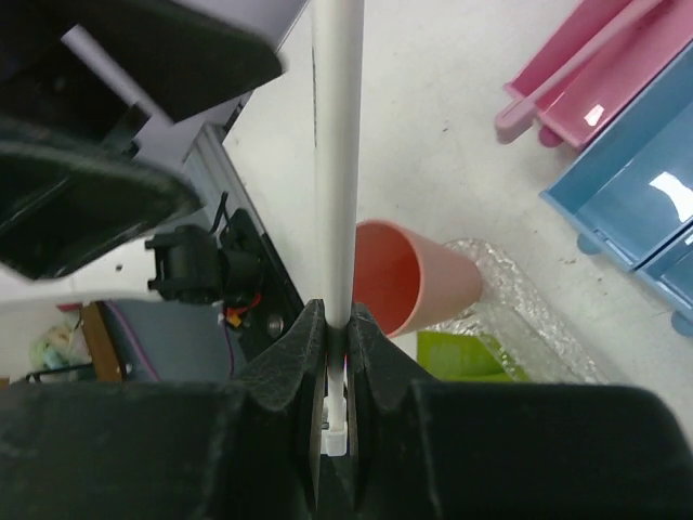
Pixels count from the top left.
From this vantage point, how far off is the spot at x=397, y=239 in millimeters? Roughly is fine. Answer: The camera is 346 mm from the spot at x=397, y=239.
From the camera, how far is the spot at x=290, y=172 in millimeters? Roughly is fine. Answer: About 571 mm.
Give the 3D distance separating the spot at x=526, y=341 and the spot at x=290, y=172. (in millimeters) Roughly is fine. Answer: About 362 mm.
From the camera's viewpoint, is the spot at x=526, y=341 closer in than the spot at x=429, y=497? Answer: Nope
From the camera, how far is the spot at x=230, y=255 in millimeters? Roughly is fine. Answer: It's 539 mm away.
How far is the spot at x=609, y=333 located from the spot at x=230, y=255 in millimeters? Roughly is fine. Answer: About 413 mm, straight-line.
